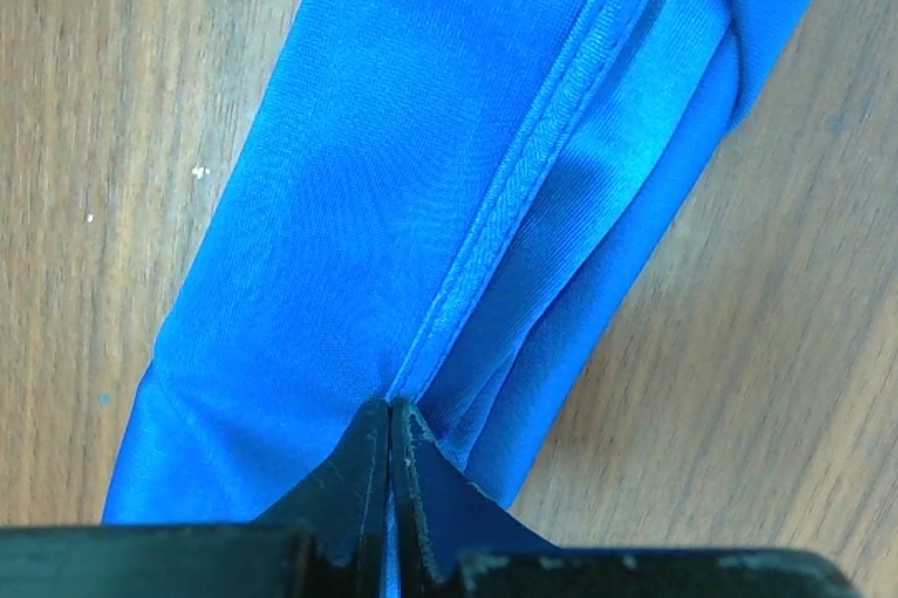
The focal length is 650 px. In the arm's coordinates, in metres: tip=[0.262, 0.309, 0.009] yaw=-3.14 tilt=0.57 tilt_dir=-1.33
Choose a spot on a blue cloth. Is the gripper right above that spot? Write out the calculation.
Blue cloth: at (496, 108)
Where the gripper would land: (395, 406)
Error right in the image ≈ 0.021 m
Error up in the image ≈ 0.066 m
Image right, in the arm's axes = (cos(yaw), sin(yaw)) = (cos(-3.14), sin(-3.14)) = (-1.000, -0.002)
Image up, in the arm's axes = (-sin(yaw), cos(yaw)) = (0.002, -1.000)
Move = error right × image right + error up × image up = 0.021 × (-1.000, -0.002) + 0.066 × (0.002, -1.000) = (-0.021, -0.066) m
New position = tip + move = (0.262, 0.309) + (-0.021, -0.066) = (0.241, 0.243) m
Length of the move = √((-0.021)² + (-0.066)²) = 0.069 m
Lined up (within 0.02 m)? 0.069 ≥ 0.02, so no
